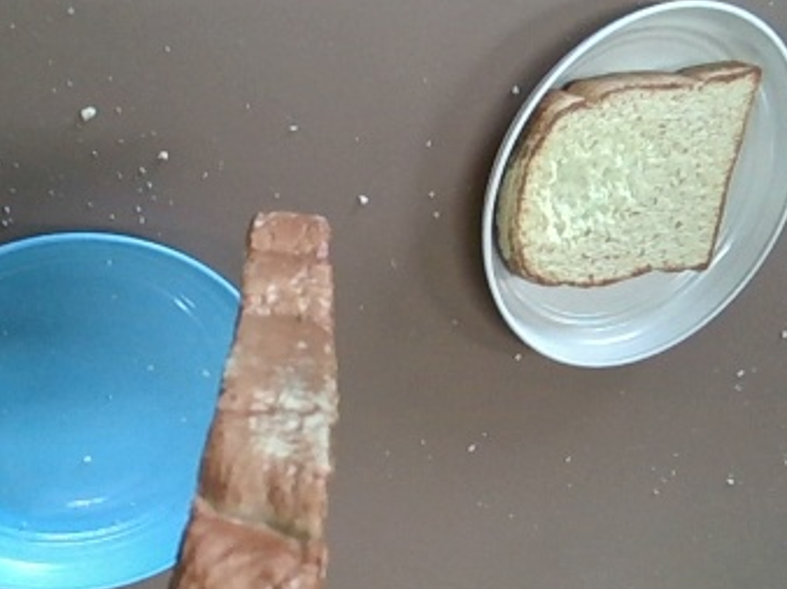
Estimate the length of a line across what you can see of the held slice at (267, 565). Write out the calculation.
Actual span ≈ 1.6 cm
Edges: (179, 554), (325, 573)
Span in the image = √((325 − 179)² + (573 − 554)²) = 147 px
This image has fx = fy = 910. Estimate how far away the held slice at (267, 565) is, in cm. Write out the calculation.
Distance from the camera = focal length × actual span ÷ span in the image = 910 × 1.6 ÷ 147 = 9.9 cm
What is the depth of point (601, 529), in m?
0.621
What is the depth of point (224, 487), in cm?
10.1
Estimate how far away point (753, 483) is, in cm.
65.3
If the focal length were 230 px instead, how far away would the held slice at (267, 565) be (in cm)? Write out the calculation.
Distance from the camera = focal length × actual span ÷ span in the image = 230 × 1.6 ÷ 147 = 2.5 cm
